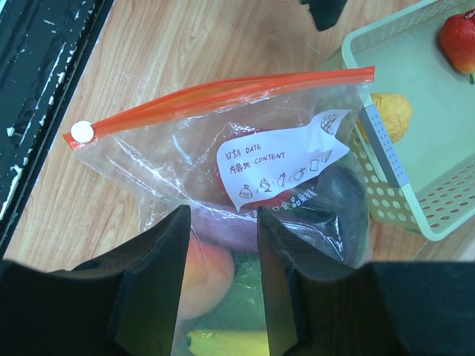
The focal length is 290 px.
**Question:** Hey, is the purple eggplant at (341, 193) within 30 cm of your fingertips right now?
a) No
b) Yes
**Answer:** b) Yes

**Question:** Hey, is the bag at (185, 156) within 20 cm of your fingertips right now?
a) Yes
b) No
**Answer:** a) Yes

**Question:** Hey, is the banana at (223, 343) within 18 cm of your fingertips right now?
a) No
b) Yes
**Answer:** b) Yes

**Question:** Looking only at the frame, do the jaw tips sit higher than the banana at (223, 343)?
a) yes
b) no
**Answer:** a) yes

